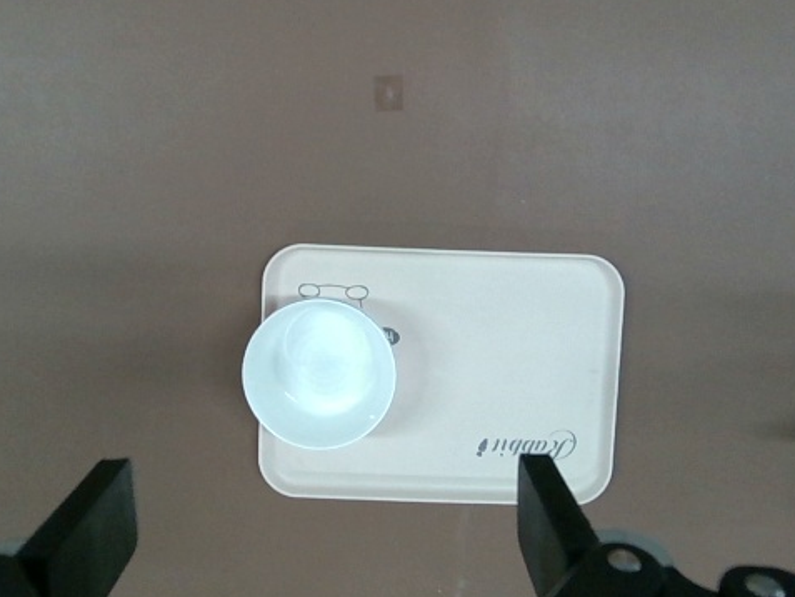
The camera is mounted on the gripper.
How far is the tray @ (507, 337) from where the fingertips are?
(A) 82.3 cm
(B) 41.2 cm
B

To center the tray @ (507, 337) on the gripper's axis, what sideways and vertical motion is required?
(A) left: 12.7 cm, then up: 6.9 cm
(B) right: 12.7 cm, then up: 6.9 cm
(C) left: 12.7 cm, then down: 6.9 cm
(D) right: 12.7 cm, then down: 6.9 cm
D

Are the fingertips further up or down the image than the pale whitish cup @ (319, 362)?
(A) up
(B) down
B

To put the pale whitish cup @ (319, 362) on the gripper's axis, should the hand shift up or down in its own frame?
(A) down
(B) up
A

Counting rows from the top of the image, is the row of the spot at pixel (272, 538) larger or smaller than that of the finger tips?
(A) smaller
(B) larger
B

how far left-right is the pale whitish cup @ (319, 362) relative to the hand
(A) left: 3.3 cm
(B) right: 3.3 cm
A

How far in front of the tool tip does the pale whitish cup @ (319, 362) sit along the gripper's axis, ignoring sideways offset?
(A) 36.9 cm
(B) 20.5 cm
A

